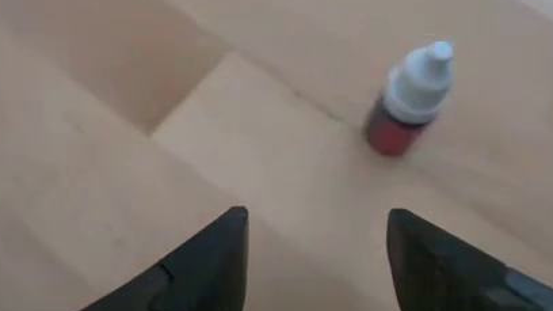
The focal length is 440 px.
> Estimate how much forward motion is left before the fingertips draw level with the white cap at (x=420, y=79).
0.026 meters.
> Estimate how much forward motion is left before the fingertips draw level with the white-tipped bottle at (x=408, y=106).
0.030 meters.
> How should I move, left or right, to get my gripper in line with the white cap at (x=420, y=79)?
Right.
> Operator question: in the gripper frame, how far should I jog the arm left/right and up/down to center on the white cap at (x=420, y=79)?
Right: 0.028 meters, then up: 0.030 meters.
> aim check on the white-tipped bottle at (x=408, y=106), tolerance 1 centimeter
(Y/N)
N.
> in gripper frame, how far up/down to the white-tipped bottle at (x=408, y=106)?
Up: 0.021 meters.
